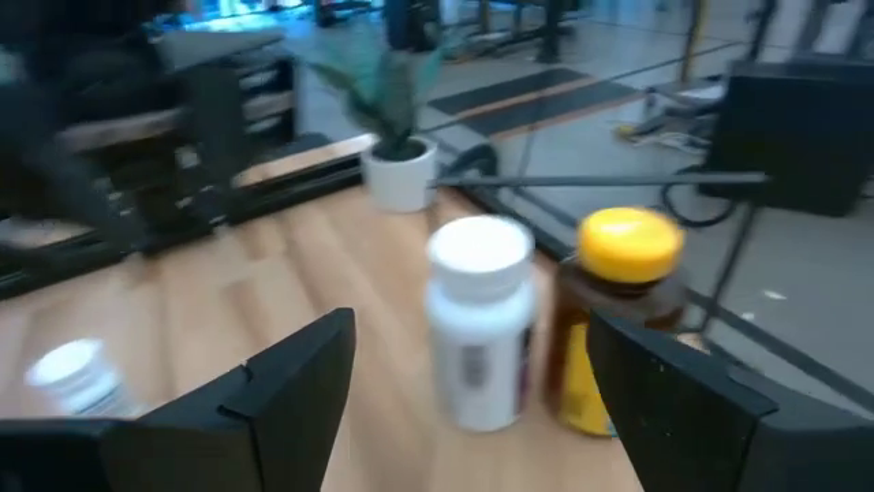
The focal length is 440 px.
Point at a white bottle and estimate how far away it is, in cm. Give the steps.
Location: (481, 305)
Edges: (429, 323), (533, 323)
Size in pixels = 533 − 429 = 104 px
Real size ≈ 5.8 cm
Depth = focal length × real size / size in pixels = 440 × 5.8 / 104 = 24.5 cm
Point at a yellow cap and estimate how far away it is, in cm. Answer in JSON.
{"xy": [630, 237], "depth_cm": 21.8}
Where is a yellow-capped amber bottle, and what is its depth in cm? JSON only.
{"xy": [617, 279], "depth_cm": 21.8}
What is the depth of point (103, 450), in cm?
3.5
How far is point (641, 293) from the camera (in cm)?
22.1
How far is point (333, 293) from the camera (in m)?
0.479
